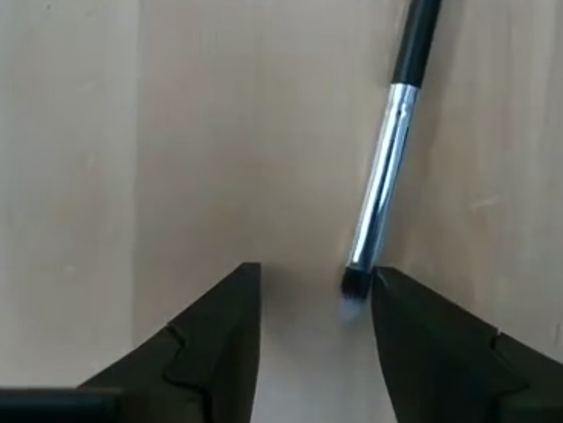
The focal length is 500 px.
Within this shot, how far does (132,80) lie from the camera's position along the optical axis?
0.312 ft

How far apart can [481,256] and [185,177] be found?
6.5cm

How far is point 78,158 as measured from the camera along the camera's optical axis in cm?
9.6

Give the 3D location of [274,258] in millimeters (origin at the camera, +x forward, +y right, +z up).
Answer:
(103, -1, -10)

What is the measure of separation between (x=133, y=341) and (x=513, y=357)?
0.071 meters

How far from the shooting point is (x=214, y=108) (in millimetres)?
98

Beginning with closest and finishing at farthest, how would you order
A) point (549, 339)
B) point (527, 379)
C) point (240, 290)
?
point (527, 379) → point (240, 290) → point (549, 339)

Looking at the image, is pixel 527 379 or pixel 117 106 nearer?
pixel 527 379

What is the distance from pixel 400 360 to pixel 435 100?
0.053 m

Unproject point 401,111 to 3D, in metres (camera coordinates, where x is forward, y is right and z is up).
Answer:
(0.102, 0.025, 0.021)

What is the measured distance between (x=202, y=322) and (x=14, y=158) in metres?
0.051

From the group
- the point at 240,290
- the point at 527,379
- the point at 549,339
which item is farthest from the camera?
the point at 549,339

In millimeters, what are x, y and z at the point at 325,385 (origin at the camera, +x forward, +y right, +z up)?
(107, 9, -38)

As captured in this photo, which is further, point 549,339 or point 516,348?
point 549,339

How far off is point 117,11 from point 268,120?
0.035m

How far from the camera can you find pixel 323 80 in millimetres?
100

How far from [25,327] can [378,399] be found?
7.6cm

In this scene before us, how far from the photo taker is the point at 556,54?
105mm

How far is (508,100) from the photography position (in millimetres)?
105

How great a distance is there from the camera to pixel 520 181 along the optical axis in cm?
10.7

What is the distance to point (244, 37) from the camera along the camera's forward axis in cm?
9.7

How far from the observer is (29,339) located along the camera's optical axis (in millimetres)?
99
